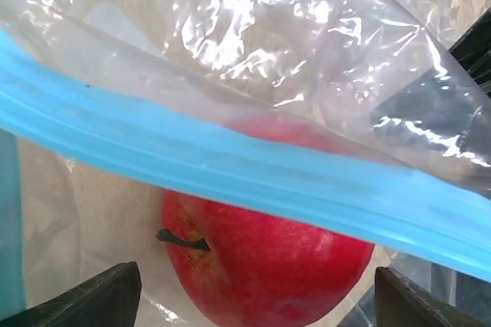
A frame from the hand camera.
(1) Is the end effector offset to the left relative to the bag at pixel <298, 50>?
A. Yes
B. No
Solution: A.
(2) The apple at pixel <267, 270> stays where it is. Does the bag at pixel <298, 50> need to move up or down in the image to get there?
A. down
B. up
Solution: A.
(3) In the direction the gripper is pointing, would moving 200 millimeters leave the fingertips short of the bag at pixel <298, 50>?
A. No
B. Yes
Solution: A.
